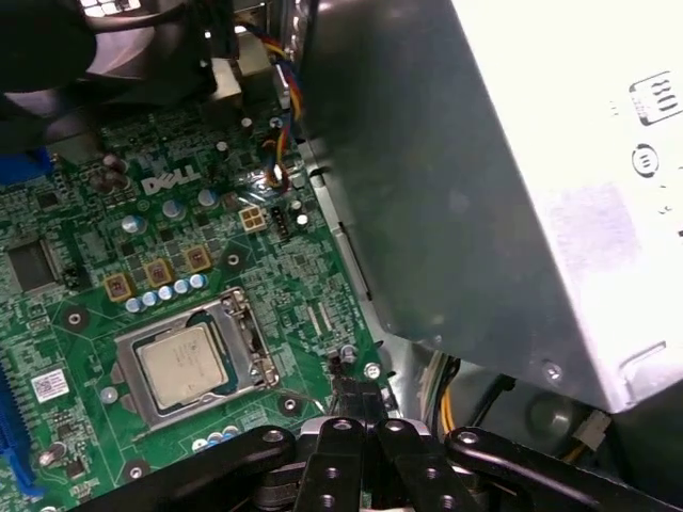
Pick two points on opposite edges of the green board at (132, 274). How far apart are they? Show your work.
Physical size ≈ 14.1 cm
Endpoints: (93, 162), (193, 446)
Apparent size = √((193 - 93)² + (446 - 162)²) = 301 px
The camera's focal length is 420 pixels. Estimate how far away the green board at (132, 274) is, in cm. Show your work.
Depth = focal length × physical size / apparent size = 420 × 14.1 / 301 = 19.7 cm
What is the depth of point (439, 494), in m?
0.078
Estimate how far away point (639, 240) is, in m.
0.079
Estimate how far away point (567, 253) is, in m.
0.077
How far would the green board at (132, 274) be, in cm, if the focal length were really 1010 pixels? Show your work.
Depth = focal length × physical size / apparent size = 1010 × 14.1 / 301 = 47.3 cm
